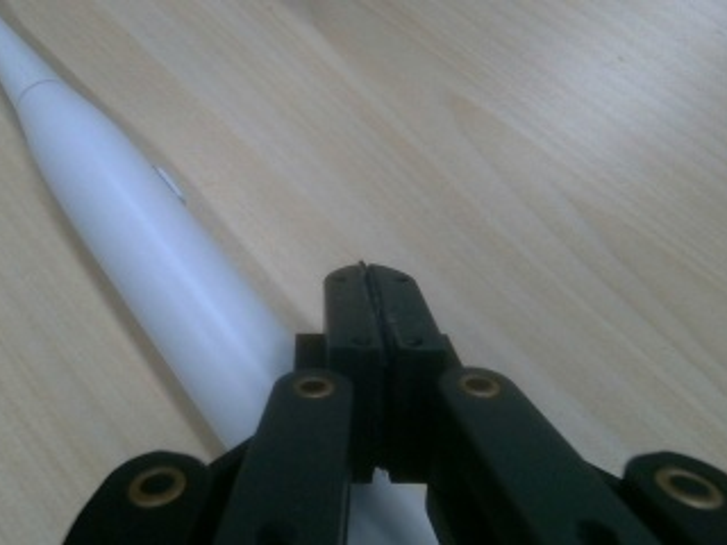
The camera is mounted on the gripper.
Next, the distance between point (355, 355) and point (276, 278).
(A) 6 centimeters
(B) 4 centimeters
(A)
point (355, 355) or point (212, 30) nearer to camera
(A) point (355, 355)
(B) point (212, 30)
(A)
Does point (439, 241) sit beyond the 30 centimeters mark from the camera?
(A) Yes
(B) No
(B)
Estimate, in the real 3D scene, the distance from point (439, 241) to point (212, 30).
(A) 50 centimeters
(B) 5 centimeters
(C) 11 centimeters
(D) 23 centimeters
(C)
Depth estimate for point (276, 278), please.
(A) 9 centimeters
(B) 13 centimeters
(B)
